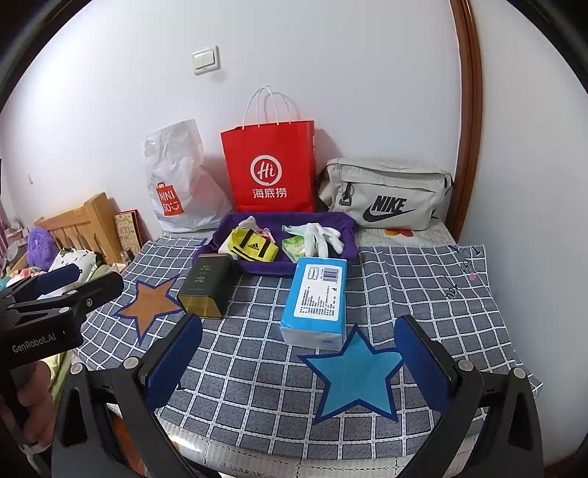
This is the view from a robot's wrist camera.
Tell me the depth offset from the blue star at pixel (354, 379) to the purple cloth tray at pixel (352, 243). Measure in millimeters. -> 217
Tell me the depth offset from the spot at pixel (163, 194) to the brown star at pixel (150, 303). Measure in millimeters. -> -126
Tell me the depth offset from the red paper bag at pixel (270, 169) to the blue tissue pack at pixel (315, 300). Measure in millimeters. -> -221
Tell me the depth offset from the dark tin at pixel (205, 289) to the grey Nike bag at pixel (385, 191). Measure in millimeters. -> 175
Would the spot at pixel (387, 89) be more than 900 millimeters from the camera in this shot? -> no
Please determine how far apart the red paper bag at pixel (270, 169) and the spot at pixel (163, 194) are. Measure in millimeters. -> 307
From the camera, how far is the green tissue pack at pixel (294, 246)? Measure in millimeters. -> 492
